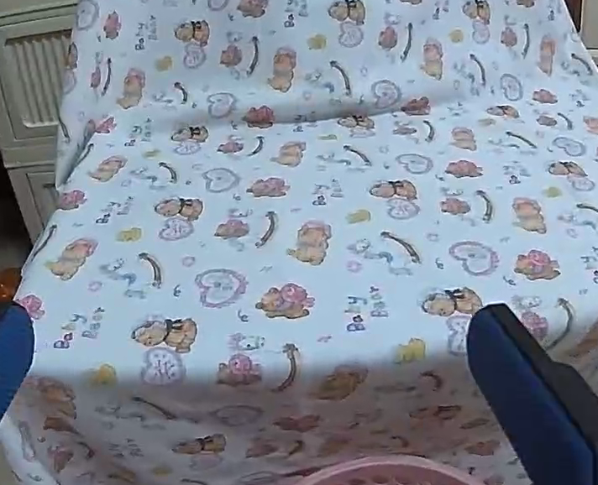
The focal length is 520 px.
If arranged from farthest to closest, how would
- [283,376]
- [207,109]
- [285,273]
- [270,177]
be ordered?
[207,109], [270,177], [285,273], [283,376]

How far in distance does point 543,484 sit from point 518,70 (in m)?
0.564

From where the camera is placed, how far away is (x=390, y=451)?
412 millimetres

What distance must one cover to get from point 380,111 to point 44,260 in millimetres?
350

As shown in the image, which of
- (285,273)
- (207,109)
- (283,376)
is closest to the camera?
(283,376)

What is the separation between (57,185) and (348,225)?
0.941ft

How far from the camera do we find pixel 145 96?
514 millimetres

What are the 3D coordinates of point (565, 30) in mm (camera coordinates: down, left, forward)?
(-247, -341, 543)

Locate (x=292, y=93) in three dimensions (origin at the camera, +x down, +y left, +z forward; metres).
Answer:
(-0.144, 0.005, 0.486)

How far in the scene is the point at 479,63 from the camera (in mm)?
522

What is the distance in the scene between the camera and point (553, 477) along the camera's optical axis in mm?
73

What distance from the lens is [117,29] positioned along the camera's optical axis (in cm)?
48.3

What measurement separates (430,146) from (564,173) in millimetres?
128

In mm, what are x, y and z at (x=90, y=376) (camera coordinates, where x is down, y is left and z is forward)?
(77, 112, 261)

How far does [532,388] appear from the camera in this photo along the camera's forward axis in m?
0.083

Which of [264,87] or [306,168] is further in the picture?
[264,87]

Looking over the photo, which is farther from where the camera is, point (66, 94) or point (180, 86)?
point (180, 86)

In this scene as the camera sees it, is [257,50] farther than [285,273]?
Yes

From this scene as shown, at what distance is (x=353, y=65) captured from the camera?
19.02 inches

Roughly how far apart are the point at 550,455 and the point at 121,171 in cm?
42.3

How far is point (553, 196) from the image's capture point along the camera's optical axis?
38.2 centimetres

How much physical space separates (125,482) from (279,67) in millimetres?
405

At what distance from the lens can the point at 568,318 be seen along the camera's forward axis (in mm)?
280
